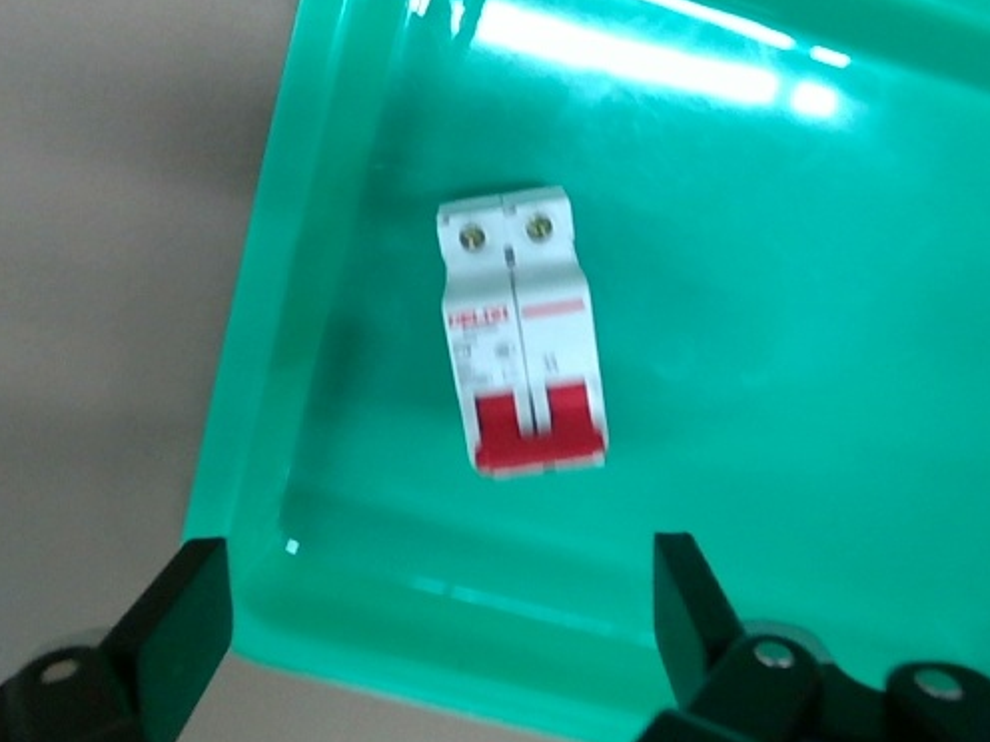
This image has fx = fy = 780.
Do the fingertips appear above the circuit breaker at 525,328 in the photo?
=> no
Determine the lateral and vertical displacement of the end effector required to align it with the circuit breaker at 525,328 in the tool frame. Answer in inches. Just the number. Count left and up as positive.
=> -0.8, 1.7
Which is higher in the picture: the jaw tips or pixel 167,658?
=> the jaw tips
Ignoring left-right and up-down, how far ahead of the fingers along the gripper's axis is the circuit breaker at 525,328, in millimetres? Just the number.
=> 25
